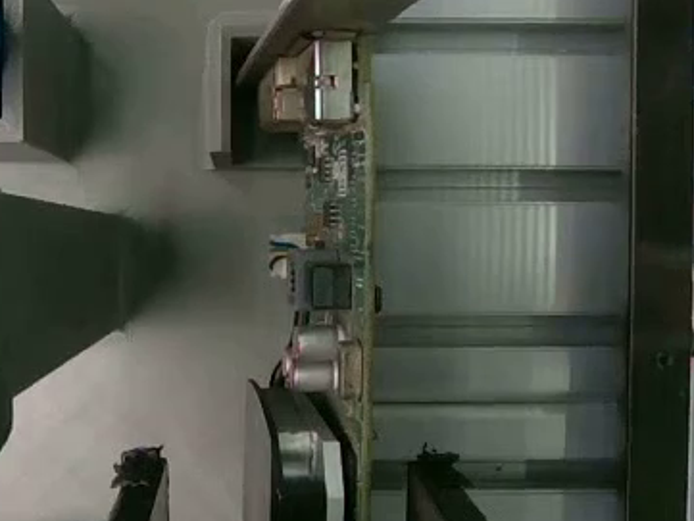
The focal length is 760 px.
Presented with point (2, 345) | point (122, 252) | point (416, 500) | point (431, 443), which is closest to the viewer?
point (2, 345)

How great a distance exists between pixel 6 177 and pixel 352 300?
0.374ft

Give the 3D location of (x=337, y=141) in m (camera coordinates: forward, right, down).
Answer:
(0.137, -0.002, -0.021)

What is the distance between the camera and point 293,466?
0.423ft

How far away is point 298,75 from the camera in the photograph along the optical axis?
0.449 feet

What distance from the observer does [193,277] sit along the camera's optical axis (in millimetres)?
198

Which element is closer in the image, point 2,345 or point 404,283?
point 2,345

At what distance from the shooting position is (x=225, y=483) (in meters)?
0.20

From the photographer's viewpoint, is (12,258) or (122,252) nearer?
(12,258)

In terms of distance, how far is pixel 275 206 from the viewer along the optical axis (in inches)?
7.88

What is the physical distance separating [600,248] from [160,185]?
0.12 meters

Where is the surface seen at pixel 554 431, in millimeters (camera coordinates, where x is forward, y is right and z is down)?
(216, 56, 47)

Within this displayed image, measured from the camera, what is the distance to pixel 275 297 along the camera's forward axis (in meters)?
0.20

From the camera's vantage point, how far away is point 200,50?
196 mm

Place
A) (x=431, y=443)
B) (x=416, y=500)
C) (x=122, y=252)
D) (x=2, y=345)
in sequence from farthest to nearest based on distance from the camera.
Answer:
1. (x=431, y=443)
2. (x=122, y=252)
3. (x=416, y=500)
4. (x=2, y=345)

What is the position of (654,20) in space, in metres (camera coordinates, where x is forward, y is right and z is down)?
(0.198, 0.076, -0.060)

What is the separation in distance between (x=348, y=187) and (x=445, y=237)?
86 mm

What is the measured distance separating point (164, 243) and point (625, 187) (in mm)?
124

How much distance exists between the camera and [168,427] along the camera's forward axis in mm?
199

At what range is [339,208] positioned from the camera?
0.444 ft

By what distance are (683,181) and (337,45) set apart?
11.7 centimetres

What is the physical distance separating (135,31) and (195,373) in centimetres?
9.3

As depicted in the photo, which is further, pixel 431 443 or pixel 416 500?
pixel 431 443
